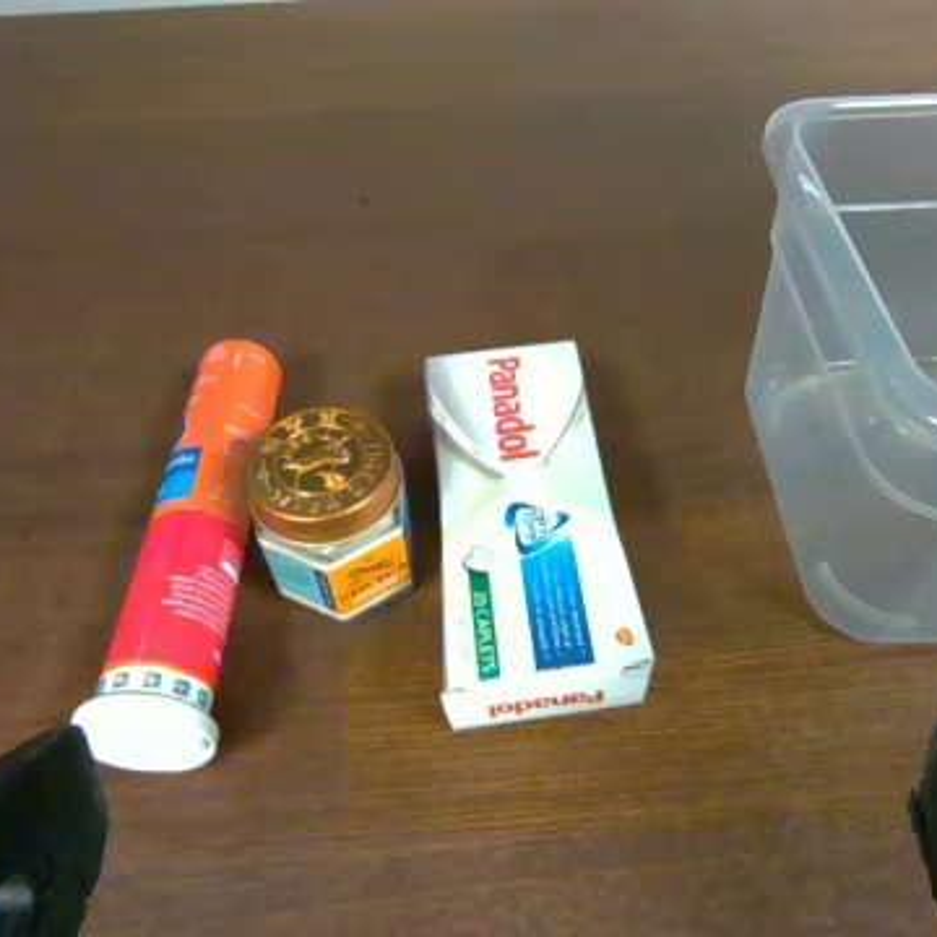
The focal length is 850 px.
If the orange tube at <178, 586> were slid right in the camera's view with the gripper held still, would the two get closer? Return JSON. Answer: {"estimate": "yes"}
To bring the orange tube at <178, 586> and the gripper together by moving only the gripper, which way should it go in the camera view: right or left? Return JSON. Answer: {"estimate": "left"}
